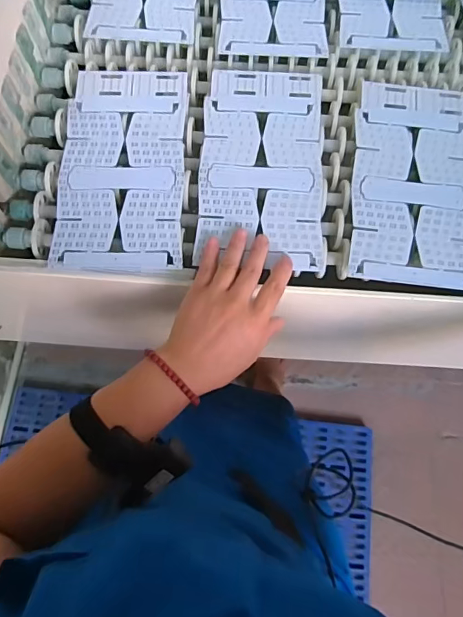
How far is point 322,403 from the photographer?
1333mm

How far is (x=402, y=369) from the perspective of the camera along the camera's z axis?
54.49 inches

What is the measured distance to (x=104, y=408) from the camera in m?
0.384

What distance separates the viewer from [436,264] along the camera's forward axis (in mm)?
451

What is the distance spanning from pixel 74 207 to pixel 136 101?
0.486ft

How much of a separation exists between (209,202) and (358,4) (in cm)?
33.6

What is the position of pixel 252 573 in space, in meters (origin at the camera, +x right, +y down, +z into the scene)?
(0.014, 0.173, 0.296)

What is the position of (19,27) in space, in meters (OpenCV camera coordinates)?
(-0.226, -0.298, 0.482)

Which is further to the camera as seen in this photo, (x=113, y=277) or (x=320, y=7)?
(x=320, y=7)

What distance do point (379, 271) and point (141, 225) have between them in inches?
9.45

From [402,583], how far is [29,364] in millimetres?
1244

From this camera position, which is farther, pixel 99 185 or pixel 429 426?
pixel 429 426

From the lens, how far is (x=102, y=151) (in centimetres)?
48.4

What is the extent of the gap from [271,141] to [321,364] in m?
0.972

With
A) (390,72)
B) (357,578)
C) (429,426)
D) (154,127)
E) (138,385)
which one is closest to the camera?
(138,385)

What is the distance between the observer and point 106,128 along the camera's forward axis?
493mm

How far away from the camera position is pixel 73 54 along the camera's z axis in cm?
54.7

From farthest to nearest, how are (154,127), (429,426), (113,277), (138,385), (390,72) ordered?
(429,426) > (390,72) > (154,127) > (113,277) > (138,385)

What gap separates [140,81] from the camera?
51.7 cm

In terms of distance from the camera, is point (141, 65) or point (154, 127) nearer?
point (154, 127)

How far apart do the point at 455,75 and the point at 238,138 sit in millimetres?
281

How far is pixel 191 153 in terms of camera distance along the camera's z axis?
512 millimetres

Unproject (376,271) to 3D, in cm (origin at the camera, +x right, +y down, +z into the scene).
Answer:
(14.3, -3.7, 44.7)
